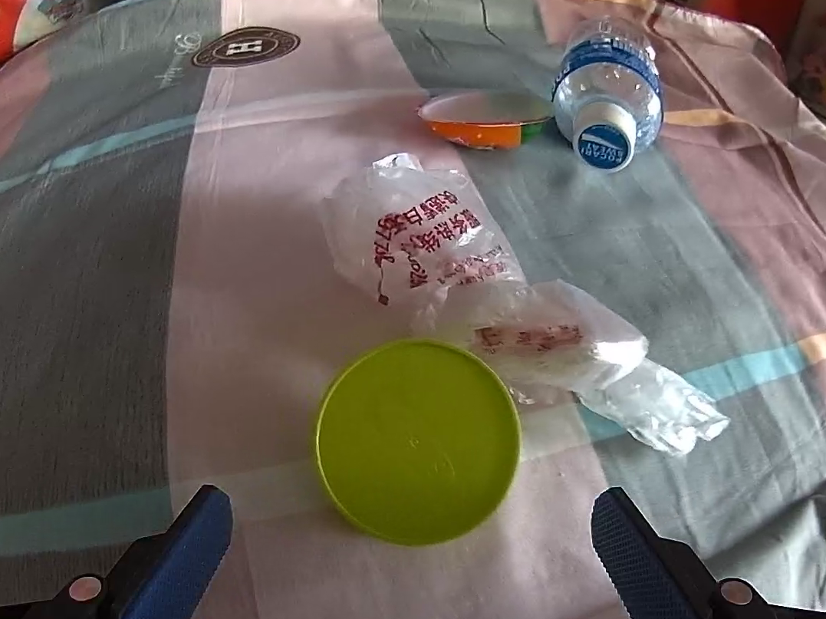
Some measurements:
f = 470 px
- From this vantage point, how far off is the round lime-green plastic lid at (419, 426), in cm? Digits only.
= 12.2
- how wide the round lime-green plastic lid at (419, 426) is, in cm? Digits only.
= 5.3
